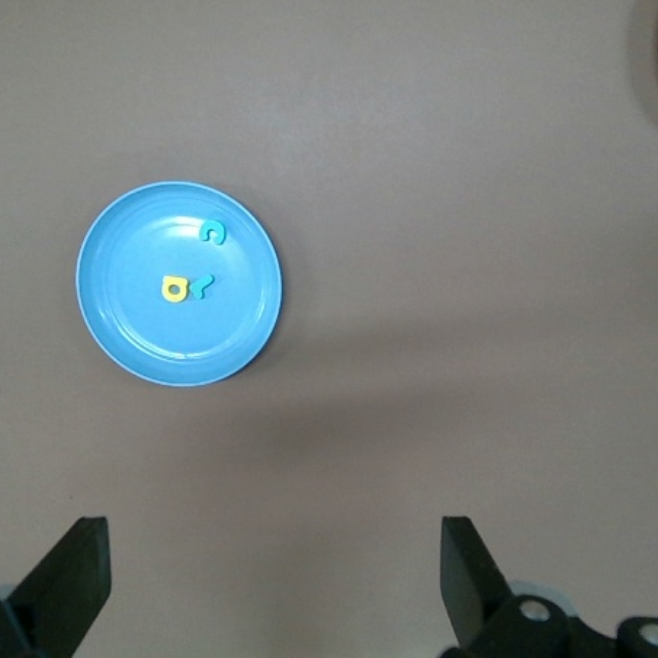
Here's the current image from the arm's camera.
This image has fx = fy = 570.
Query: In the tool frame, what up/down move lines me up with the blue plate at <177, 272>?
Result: Move 7.0 cm up.
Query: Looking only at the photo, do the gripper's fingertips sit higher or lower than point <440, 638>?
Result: In the photo, the gripper's fingertips appear higher than point <440, 638>.
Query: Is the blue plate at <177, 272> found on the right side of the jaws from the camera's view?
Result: no
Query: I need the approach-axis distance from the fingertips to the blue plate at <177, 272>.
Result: About 39.5 cm, forward only.
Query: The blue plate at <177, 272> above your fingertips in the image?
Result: Yes.
